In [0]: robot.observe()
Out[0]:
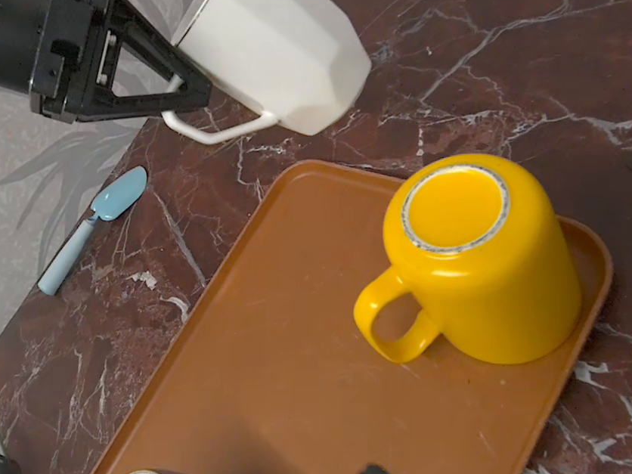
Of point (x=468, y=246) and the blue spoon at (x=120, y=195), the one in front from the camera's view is point (x=468, y=246).
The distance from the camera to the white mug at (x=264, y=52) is 11.3 inches.
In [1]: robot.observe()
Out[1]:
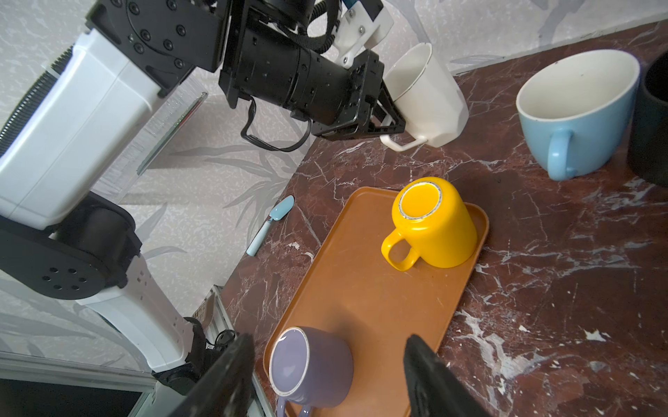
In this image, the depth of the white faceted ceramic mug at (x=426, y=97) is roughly 10.9 inches.
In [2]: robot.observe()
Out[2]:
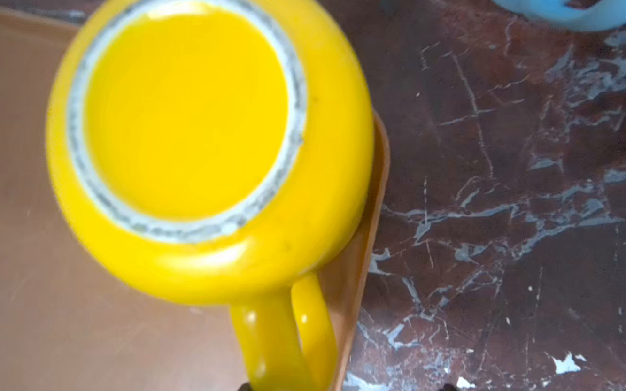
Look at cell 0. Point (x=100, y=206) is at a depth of 25.0 inches.
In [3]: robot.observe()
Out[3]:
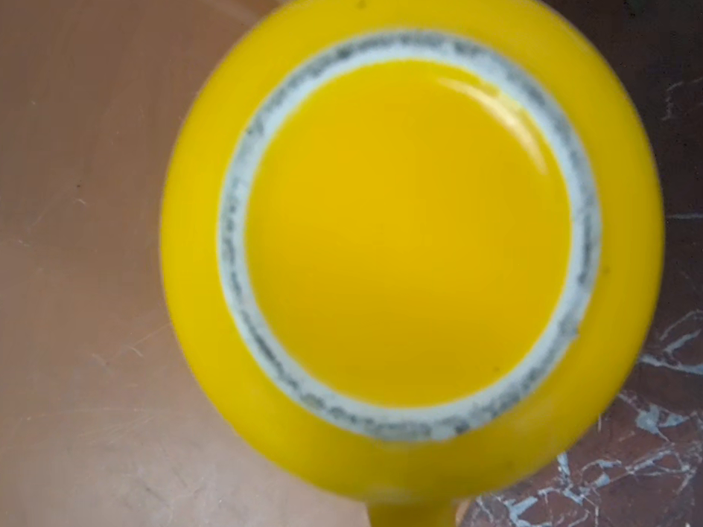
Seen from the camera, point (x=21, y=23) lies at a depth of 7.4 inches.
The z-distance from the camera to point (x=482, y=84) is 2.6 inches.
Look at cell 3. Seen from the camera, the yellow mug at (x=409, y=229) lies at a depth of 2.7 inches.
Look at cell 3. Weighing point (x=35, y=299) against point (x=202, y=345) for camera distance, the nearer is point (x=202, y=345).
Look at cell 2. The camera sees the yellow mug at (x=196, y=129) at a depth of 2.8 inches.
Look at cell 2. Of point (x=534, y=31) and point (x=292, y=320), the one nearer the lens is point (x=292, y=320).
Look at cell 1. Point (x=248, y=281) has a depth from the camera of 25.1 inches.
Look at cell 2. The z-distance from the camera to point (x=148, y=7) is 2.9 inches.
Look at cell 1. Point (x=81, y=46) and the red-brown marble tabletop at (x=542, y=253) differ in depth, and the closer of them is point (x=81, y=46).
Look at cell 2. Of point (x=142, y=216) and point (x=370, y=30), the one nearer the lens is point (x=142, y=216).
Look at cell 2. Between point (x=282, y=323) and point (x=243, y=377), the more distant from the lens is point (x=243, y=377).
